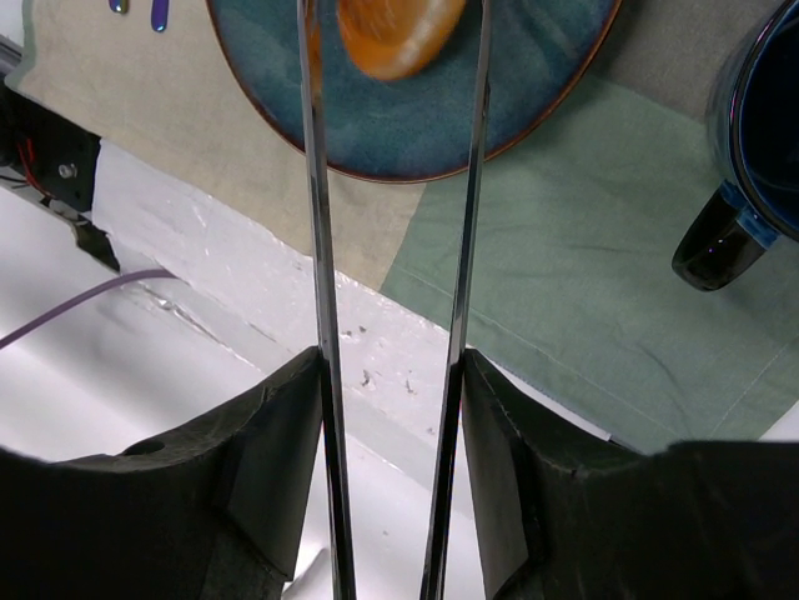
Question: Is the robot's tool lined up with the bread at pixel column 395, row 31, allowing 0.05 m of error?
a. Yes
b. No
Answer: a. Yes

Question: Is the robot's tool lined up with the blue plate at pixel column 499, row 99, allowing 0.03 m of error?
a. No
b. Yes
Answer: a. No

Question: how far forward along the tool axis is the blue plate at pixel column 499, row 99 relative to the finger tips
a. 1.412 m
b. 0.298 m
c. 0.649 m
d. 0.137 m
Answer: d. 0.137 m

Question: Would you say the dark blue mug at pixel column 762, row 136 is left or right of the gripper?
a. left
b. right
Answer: b. right

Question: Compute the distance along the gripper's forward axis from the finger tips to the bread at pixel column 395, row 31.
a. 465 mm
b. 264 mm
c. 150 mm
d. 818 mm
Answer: c. 150 mm

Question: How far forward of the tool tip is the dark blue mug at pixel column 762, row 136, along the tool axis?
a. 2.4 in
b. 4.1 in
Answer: b. 4.1 in

